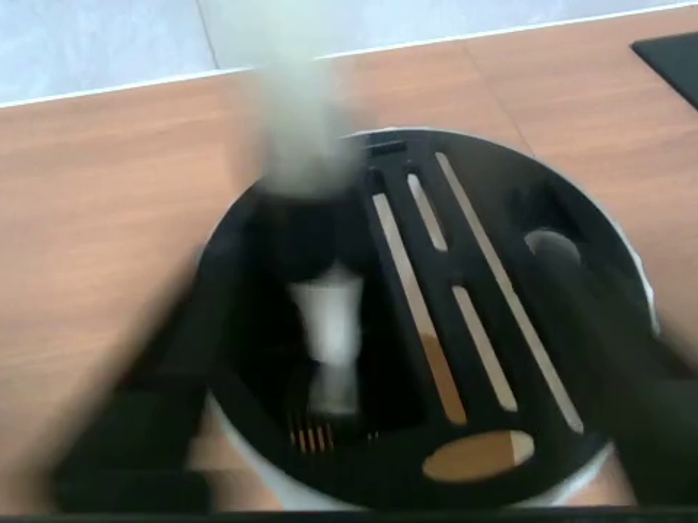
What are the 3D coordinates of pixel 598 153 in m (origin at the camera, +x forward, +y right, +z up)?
(0.493, 0.264, 0.115)

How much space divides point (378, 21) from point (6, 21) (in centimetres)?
43.8

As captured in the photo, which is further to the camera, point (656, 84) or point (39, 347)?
point (656, 84)

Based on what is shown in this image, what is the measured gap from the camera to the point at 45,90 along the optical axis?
58.4 cm

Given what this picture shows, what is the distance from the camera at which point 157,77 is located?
0.596 meters

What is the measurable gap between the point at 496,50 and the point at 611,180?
9.30 inches

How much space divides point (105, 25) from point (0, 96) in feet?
0.531

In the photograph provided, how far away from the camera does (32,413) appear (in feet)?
1.070

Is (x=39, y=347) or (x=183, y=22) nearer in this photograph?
(x=39, y=347)

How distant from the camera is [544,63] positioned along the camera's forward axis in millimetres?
576

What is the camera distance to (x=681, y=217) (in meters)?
0.438

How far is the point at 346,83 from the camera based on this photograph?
56.5cm

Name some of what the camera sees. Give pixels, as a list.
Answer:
- cream utensil [327, 327]

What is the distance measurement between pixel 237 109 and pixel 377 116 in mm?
164

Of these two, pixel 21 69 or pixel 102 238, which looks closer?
pixel 102 238

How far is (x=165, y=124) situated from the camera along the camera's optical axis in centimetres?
53.3

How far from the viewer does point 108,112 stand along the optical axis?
1.798 feet

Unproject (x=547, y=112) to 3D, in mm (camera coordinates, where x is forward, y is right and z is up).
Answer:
(534, 227, 170)
